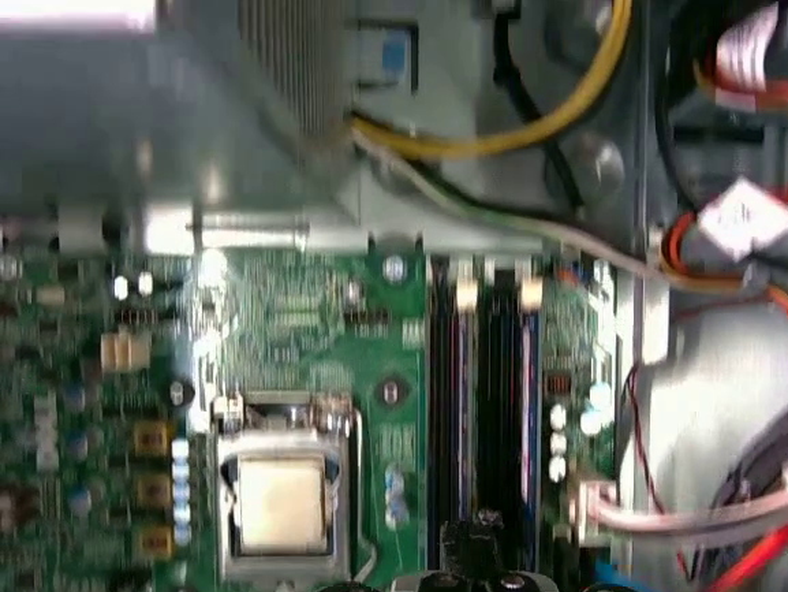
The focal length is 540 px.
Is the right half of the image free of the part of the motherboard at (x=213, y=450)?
yes

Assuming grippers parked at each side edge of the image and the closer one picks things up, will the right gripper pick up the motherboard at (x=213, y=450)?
no

